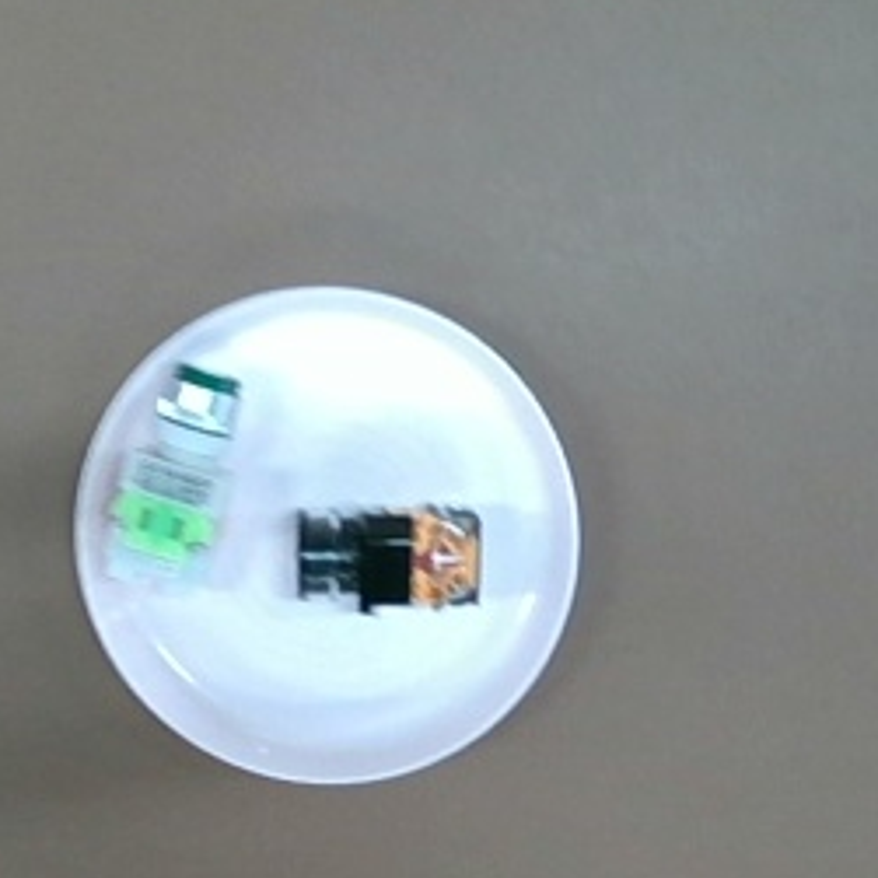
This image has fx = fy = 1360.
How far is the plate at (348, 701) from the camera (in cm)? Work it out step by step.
Actual size ~ 18.7 cm
Edge pixels: (75, 536), (582, 536)
Apparent size = 582 - 75 = 507 px
Distance = focal length * actual size / apparent size = 1360 * 18.7 / 507 = 50.2 cm
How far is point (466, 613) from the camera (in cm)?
52.1
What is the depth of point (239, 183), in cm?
49.0
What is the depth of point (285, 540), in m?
0.518
